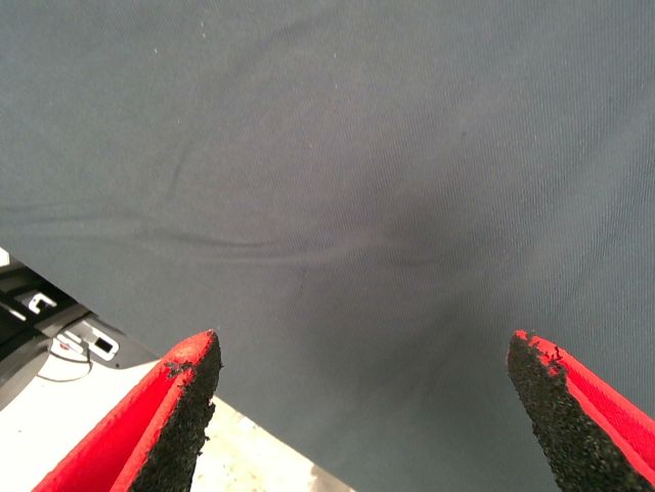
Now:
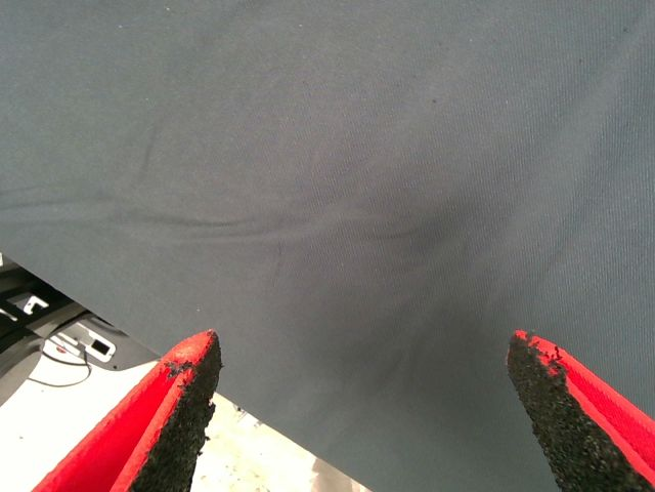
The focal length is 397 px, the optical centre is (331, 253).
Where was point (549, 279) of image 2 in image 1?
[568, 309]
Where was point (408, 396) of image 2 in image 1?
[423, 418]
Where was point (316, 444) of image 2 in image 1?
[328, 460]
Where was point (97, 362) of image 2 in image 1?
[100, 360]
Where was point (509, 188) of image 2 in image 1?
[533, 220]
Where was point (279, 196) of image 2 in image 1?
[305, 220]
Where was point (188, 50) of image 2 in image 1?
[222, 76]
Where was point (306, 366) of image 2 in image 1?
[323, 386]
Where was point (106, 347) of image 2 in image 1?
[110, 346]
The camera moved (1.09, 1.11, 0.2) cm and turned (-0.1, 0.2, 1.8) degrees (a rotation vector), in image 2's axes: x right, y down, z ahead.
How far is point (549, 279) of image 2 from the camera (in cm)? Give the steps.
Match in image 1: (568, 309)
Lens distortion: small
With the camera's turn undone = (568, 309) rotated by (0.1, -0.2, -1.8) degrees = (568, 301)
Disparity in y = 301 − 279 = 22 px
Pixels from centre = 301 − 253 = 48 px
Depth = (focal length × move down − pixels from centre × move ahead) ÷ disparity = (397 × 1.11 − 48 × 0.2) ÷ 22 = (440.67 − 9.6) ÷ 22 = 431.07 ÷ 22 = 19.6 cm
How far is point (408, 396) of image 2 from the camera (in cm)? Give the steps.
Match in image 1: (423, 418)
Lens distortion: small
With the camera's turn undone = (423, 418) rotated by (0.1, -0.2, -1.8) degrees = (427, 414)
Disparity in x = 427 − 408 = 19 px
Pixels from centre = 427 − 331 = 96 px
Depth = (focal length × move right − pixels from centre × move ahead) ÷ disparity = (397 × 1.09 − 96 × 0.2) ÷ 19 = (432.73 − 19.2) ÷ 19 = 413.53 ÷ 19 = 21.8 cm
